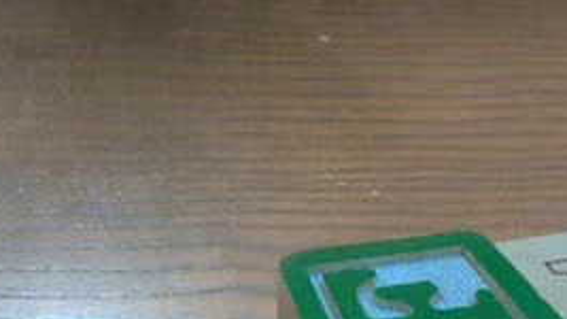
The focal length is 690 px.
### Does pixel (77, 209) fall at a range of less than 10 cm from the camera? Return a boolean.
false

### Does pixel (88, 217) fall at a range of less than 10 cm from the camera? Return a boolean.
false

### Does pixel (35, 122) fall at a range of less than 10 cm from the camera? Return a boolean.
false

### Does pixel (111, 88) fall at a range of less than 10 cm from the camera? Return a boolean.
false

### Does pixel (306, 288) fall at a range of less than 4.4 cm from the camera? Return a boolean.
false

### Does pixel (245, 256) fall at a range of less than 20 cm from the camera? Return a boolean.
false

